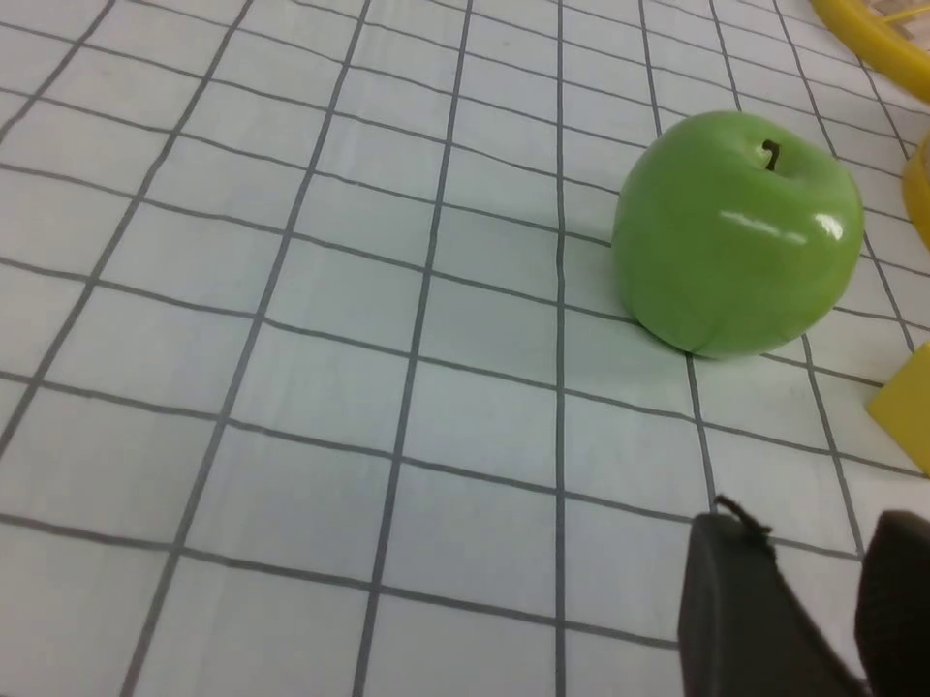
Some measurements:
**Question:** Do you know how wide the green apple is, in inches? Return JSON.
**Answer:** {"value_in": 3.0}

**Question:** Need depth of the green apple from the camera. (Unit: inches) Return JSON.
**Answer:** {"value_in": 10.4}

